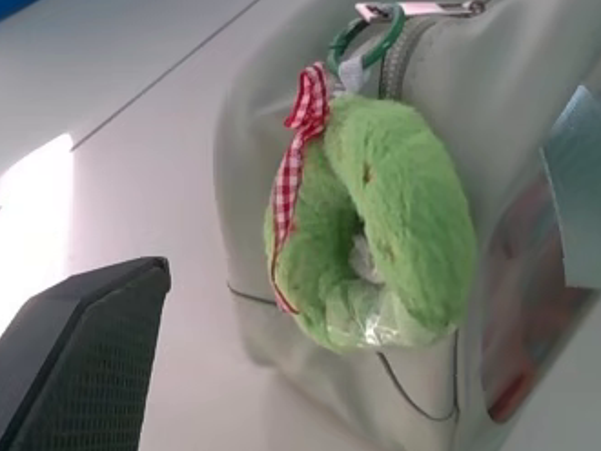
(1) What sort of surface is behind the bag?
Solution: A smooth, pale surface
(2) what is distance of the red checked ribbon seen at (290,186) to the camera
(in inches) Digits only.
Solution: 6.3
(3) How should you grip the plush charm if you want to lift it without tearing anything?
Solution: Gently, around its soft body.
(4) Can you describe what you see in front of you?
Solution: A fuzzy green ring-shaped plush charm with a red and white checked ribbon hangs by a green ring from the zipper of a pale bag. The bag has dark piping and a see-through panel on its right side. Dark and grey gripper parts show at the left and right edges of the view.
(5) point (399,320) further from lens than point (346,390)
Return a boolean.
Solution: False
